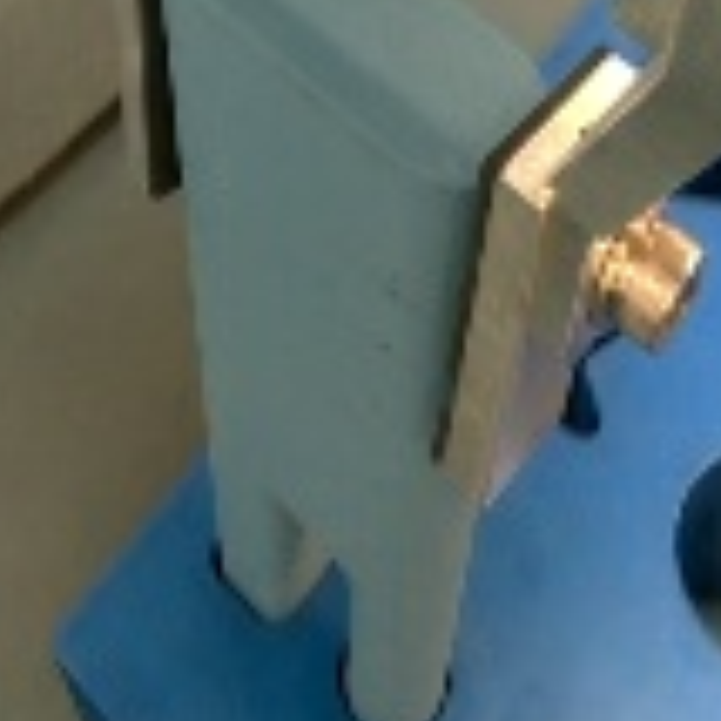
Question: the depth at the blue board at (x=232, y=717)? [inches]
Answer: The blue board at (x=232, y=717) sits about 8.2 in away.

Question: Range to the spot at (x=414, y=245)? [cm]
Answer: 12.1 cm from the camera.

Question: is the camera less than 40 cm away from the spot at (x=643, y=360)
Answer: yep

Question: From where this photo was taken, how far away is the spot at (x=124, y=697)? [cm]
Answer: I'd say 20.9 cm.

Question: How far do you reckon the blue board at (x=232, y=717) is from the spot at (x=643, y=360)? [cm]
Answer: Close to 11.2 cm.

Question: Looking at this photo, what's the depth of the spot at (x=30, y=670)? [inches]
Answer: Looks like 10.4 in.

